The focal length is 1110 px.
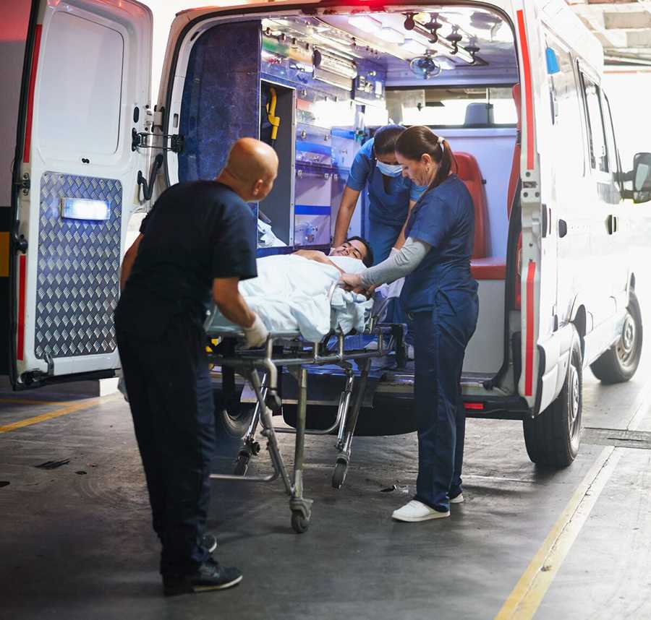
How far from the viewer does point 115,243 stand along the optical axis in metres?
5.93

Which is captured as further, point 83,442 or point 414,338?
point 83,442

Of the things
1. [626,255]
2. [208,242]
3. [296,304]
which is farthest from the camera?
[626,255]

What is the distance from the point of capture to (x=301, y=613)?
3.94 m

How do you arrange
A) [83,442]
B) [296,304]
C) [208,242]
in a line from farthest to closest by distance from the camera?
[83,442] → [296,304] → [208,242]

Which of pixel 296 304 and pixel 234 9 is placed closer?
pixel 296 304

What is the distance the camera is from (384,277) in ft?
17.2

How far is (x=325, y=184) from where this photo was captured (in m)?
8.42

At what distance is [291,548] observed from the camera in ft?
15.6

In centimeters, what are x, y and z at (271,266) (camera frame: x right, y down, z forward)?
(-26, -21, 531)

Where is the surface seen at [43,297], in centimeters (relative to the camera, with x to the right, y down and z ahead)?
(-140, -6, 551)

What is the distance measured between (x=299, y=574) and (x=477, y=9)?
108 inches

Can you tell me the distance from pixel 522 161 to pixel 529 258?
0.45m

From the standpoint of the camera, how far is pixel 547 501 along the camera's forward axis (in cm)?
562

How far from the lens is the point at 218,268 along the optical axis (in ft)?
13.1

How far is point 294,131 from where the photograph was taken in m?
7.68

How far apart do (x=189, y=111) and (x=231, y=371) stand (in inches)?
74.3

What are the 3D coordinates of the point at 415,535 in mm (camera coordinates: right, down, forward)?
(404, 1010, 4973)

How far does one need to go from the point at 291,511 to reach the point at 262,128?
10.6 feet

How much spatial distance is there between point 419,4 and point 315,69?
105 inches

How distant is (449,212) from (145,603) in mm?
2264

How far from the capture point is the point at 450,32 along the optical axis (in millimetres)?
7922

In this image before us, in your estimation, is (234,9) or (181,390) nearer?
(181,390)
